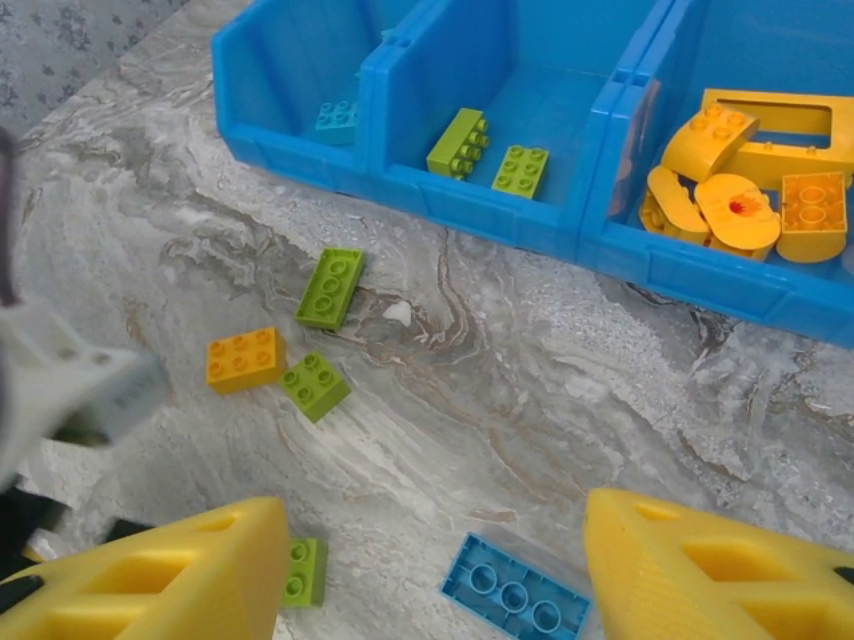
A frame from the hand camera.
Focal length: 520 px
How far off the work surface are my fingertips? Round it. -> roughly 20 cm
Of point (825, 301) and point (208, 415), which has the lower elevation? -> point (208, 415)
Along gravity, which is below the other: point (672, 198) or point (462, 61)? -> point (672, 198)
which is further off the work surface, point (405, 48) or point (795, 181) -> point (405, 48)
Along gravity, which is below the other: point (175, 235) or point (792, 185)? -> point (175, 235)
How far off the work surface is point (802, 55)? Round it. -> roughly 5 cm
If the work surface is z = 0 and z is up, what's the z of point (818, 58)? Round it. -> roughly 5 cm
